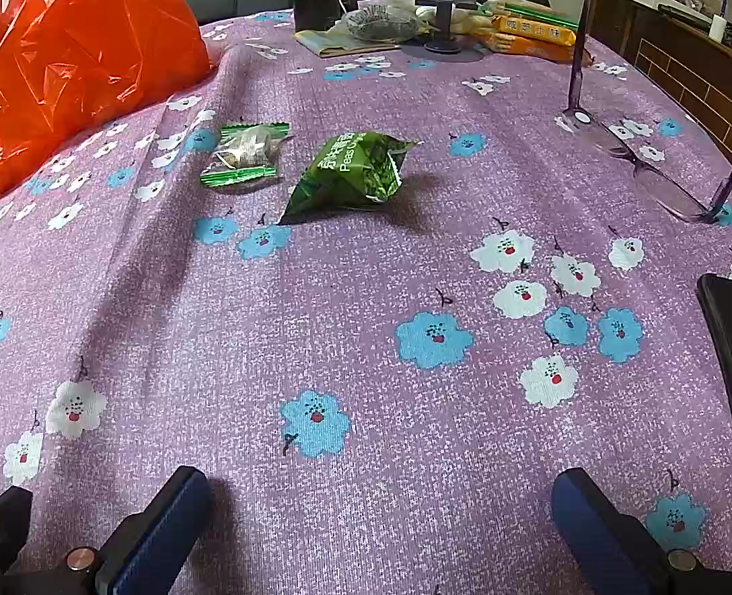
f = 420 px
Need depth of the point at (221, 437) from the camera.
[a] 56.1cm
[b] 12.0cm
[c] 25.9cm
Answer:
[b]
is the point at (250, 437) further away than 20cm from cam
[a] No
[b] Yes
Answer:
[a]
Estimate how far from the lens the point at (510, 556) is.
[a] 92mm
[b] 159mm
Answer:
[a]
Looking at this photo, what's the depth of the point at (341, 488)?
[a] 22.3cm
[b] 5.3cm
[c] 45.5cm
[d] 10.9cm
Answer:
[d]
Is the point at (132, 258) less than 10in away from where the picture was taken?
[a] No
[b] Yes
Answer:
[b]
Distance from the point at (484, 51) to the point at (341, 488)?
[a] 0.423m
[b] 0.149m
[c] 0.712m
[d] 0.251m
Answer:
[a]
